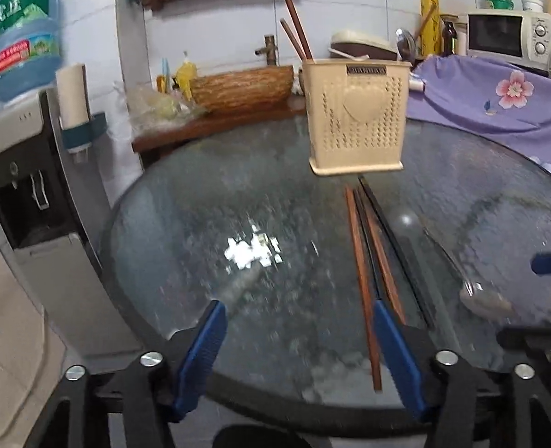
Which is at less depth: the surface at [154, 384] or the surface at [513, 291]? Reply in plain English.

In the comparison between the surface at [154, 384] and the surface at [513, 291], the closer to the camera is the surface at [154, 384].

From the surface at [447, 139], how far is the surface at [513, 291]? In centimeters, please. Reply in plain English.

The surface at [513, 291] lies at a distance from the surface at [447, 139] of about 46cm.

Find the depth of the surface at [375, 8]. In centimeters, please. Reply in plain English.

By my estimate, the surface at [375, 8] is 108cm from the camera.

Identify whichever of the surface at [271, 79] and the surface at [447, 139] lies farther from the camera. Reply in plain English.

Seen from the camera, of the surface at [271, 79] and the surface at [447, 139] the further one is the surface at [271, 79].

